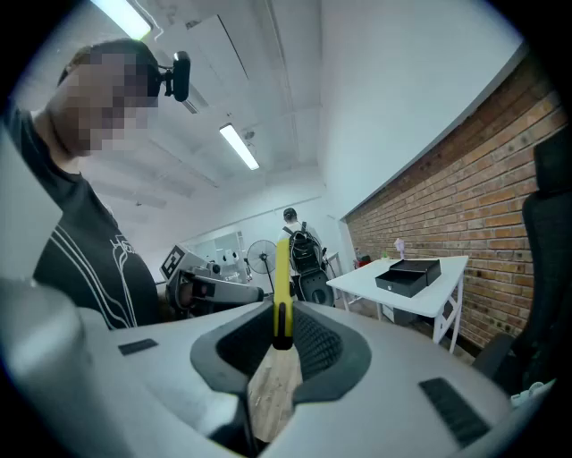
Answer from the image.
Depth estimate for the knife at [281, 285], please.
In this image, the depth of the knife at [281, 285] is roughly 11.4 centimetres.
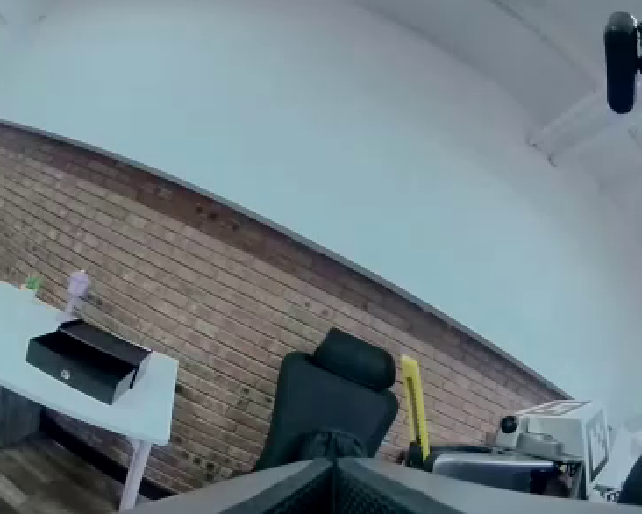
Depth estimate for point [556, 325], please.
In this image, the depth of point [556, 325] is roughly 115.5 centimetres.
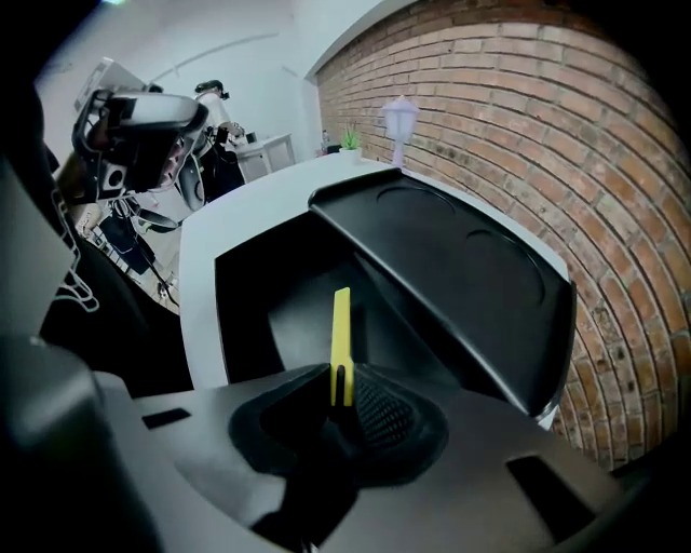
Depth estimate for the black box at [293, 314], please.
In this image, the depth of the black box at [293, 314] is roughly 15.7 centimetres.
